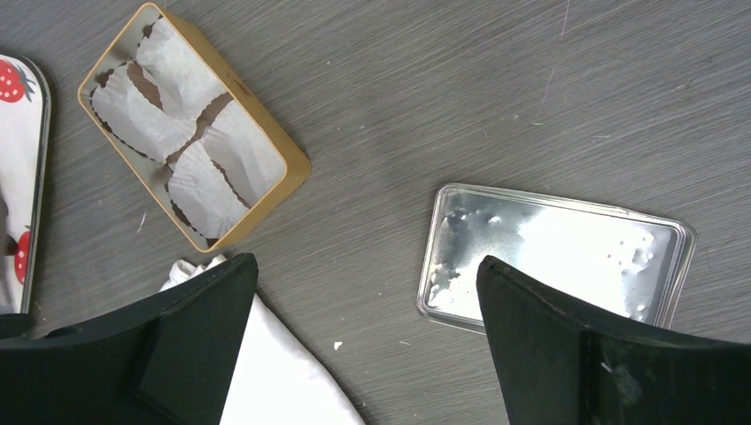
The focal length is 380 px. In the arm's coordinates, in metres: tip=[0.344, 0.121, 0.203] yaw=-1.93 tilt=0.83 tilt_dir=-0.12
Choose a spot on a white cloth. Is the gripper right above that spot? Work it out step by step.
White cloth: pixel (285, 391)
Going straight down, the gripper lands at: (420, 221)
Gap right in the picture ≈ -0.124 m
Gap up in the picture ≈ -0.164 m
Picture right, in the arm's axes = (cos(yaw), sin(yaw)) = (cos(-1.93), sin(-1.93)) = (-0.352, -0.936)
Picture up, in the arm's axes = (-sin(yaw), cos(yaw)) = (0.936, -0.352)
Move = gap right × picture right + gap up × picture up = -0.124 × (-0.352, -0.936) + (-0.164) × (0.936, -0.352) = (-0.110, 0.174) m
Goal = tip + move = (0.344, 0.121) + (-0.110, 0.174) = (0.234, 0.295) m
Distance to move = √((-0.110)² + 0.174²) = 0.206 m
Lined up (within 0.02 m)? 0.206 ≥ 0.02, so no
